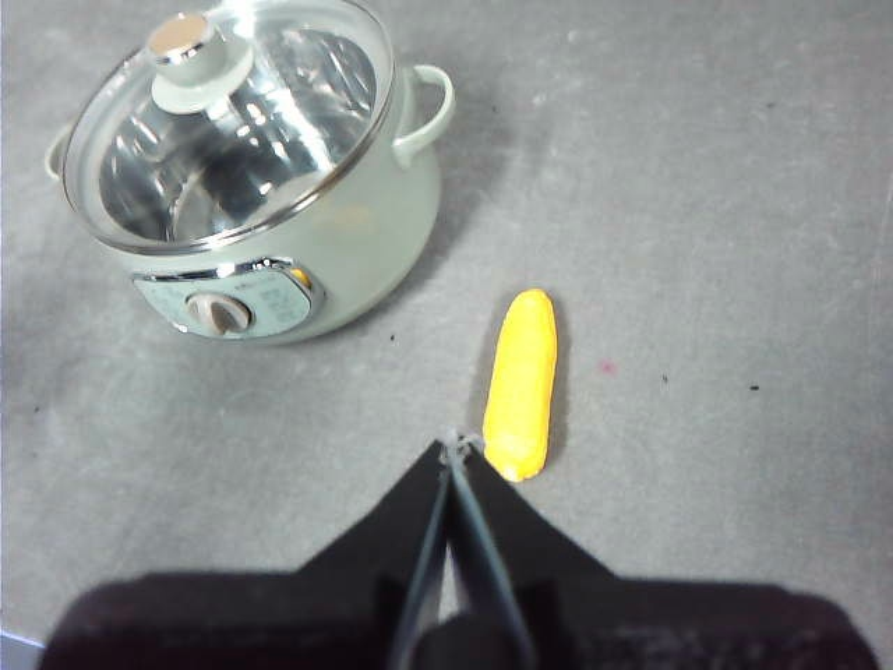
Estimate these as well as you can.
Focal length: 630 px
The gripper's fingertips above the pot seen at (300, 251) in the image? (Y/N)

N.

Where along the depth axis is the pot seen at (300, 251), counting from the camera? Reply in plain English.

As far as I can tell, the pot is 15.2 inches from the camera.

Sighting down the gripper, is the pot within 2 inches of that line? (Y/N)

N

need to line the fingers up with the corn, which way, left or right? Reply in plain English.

The lateral correction needed for the corn is to the right.

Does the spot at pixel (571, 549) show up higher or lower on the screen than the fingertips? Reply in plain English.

The spot at pixel (571, 549) is lower in the shot.

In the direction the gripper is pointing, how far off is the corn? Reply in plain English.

The gripper's remaining advance to be level with the corn is 9.5 inches.

